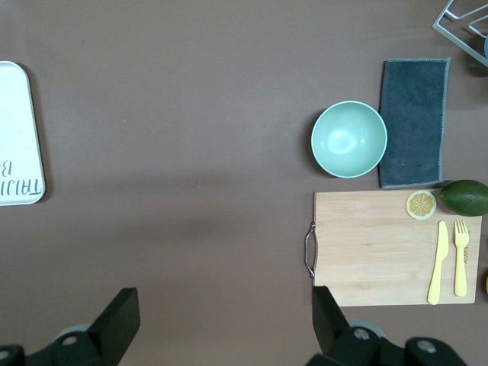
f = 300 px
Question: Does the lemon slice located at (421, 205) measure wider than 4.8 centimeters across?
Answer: Yes

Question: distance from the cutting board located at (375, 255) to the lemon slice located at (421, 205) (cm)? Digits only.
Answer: 13.0

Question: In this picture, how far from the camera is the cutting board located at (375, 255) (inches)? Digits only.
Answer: 23.0

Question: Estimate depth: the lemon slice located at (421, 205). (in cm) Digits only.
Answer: 56.8

